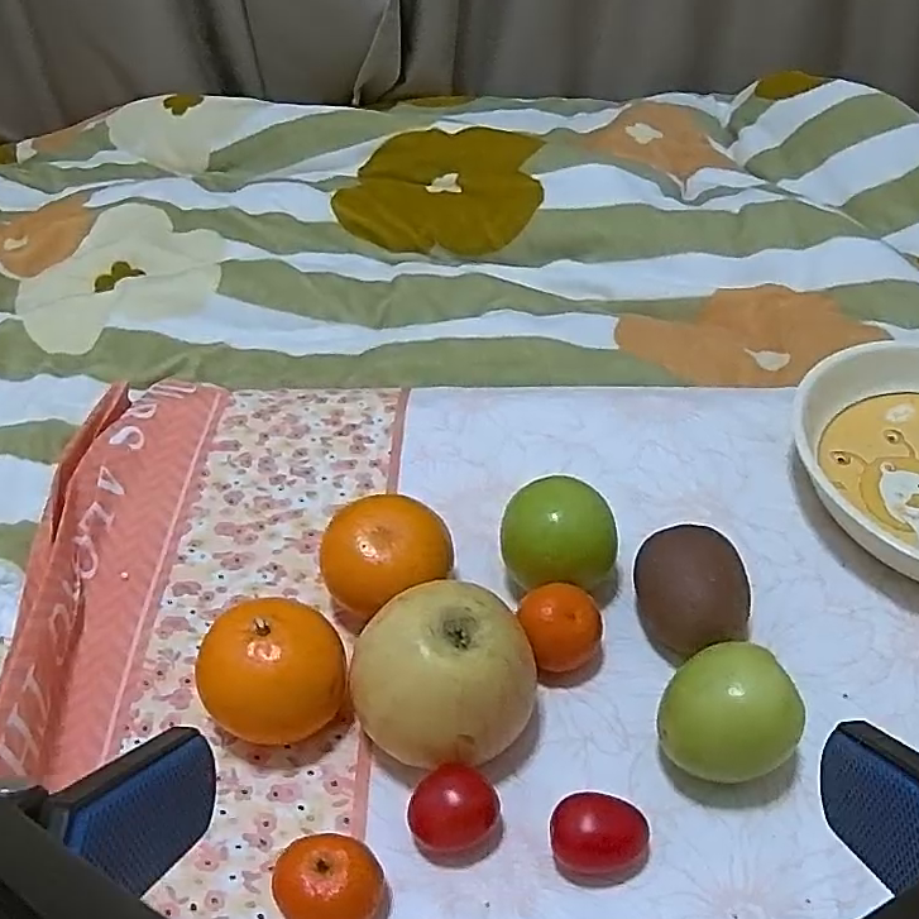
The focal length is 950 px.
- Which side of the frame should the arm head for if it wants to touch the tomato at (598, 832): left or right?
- right
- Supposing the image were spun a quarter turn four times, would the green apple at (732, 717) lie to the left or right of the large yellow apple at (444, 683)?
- right
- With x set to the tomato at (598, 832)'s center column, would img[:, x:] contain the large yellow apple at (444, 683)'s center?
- no
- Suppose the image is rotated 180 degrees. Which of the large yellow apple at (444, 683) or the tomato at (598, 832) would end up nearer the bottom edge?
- the large yellow apple
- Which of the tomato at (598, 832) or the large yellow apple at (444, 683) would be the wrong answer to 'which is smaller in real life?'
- the large yellow apple
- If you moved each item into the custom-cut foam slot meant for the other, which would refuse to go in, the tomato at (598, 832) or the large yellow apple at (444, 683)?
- the large yellow apple
